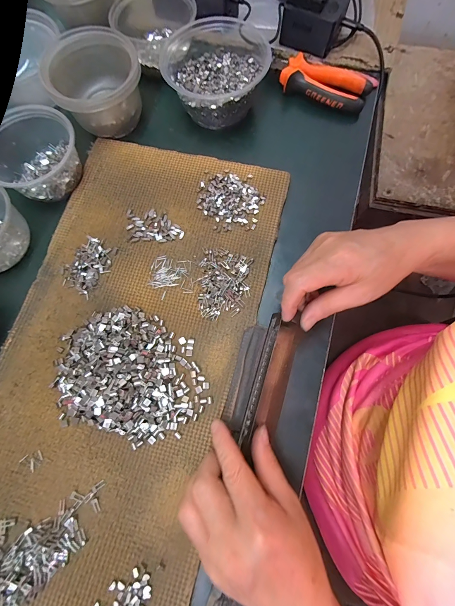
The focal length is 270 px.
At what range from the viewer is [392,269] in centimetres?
22.3

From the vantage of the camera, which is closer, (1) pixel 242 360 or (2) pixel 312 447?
(1) pixel 242 360

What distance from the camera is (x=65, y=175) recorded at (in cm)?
32.8

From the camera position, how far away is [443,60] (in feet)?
1.382

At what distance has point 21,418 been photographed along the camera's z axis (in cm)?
27.6

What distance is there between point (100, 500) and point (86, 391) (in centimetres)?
10.1

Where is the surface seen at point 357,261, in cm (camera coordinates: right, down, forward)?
(10.5, -3.4, 21.8)

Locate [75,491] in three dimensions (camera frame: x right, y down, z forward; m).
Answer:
(-0.144, 0.179, 0.255)

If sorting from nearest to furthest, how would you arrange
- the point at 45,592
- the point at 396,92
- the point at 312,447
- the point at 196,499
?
the point at 196,499
the point at 45,592
the point at 312,447
the point at 396,92

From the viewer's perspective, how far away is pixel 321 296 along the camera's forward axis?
24.5cm

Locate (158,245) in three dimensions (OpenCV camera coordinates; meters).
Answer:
(-0.083, -0.069, 0.323)

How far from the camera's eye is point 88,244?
0.322 m

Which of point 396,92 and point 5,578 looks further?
point 396,92

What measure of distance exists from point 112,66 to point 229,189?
0.235 meters

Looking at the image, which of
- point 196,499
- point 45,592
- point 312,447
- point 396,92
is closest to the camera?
point 196,499

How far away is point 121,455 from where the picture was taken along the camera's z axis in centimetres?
26.2

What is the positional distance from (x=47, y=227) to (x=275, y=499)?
15.79 inches

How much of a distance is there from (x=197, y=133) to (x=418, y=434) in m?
0.424

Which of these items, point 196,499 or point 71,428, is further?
point 71,428

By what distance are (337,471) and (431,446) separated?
0.527ft

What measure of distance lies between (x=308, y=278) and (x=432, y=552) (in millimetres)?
186

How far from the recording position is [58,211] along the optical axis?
1.182ft

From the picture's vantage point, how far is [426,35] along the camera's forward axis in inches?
20.09
